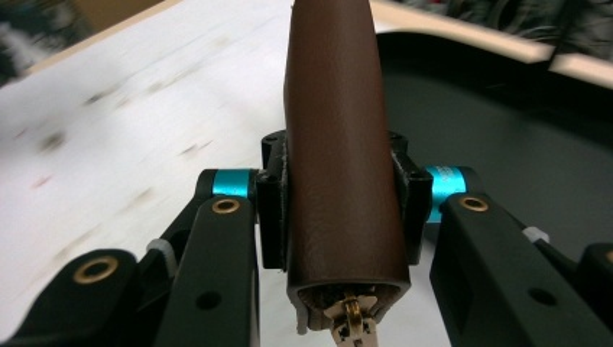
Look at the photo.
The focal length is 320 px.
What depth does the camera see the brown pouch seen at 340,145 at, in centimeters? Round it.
9 centimeters
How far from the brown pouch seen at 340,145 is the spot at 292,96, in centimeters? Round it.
3 centimeters
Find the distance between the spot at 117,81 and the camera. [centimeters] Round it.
37 centimeters
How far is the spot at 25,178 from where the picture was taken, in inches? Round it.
11 inches
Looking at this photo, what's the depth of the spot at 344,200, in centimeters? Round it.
8 centimeters
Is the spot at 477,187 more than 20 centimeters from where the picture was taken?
No
